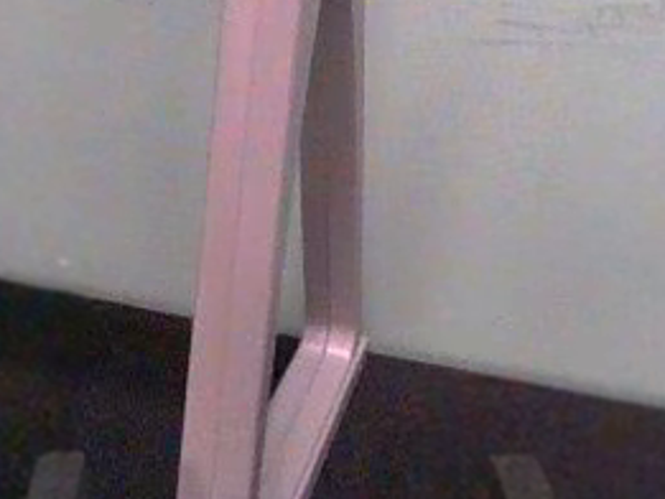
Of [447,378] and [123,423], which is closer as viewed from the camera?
[123,423]

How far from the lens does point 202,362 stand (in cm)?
27.2

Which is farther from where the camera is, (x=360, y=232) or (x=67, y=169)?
(x=67, y=169)

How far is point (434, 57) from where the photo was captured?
384 millimetres

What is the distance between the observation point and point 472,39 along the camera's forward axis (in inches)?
14.87

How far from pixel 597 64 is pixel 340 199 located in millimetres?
106

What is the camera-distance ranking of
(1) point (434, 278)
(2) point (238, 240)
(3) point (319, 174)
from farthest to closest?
(1) point (434, 278), (3) point (319, 174), (2) point (238, 240)

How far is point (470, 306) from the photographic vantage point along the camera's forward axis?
1.394 feet

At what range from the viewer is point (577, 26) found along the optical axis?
36.8 cm

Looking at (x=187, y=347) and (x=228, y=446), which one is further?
(x=187, y=347)

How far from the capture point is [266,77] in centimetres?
25.0

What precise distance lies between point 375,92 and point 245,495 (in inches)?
7.04

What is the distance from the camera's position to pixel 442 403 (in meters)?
0.409

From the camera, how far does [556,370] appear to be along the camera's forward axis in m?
0.429

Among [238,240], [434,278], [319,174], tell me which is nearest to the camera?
[238,240]

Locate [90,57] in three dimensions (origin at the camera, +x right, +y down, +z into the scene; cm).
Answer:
(-10.4, -8.3, 42.0)

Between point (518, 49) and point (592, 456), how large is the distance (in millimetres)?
152

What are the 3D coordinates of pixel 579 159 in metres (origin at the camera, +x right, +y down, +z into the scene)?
(0.093, -0.035, 0.389)

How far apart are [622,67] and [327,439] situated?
0.565ft

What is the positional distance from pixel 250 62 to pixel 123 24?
0.593 feet

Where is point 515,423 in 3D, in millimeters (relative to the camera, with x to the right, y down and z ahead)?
(70, 66, 399)

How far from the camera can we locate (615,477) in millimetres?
374
